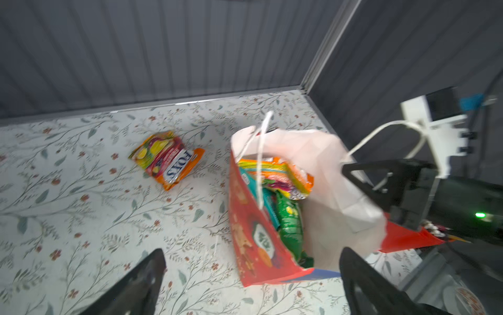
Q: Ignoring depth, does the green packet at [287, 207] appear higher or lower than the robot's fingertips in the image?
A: The green packet at [287, 207] is higher in the image.
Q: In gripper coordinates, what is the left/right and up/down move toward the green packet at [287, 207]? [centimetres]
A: Move the gripper 6.1cm right and 11.0cm down.
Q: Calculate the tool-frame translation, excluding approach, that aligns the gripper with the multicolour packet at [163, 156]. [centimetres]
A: Go 21.8cm left and 10.9cm down.
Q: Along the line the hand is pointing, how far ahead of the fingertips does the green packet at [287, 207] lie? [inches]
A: Something like 6.4in.
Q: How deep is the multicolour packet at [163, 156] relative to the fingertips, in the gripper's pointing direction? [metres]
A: About 0.339m.
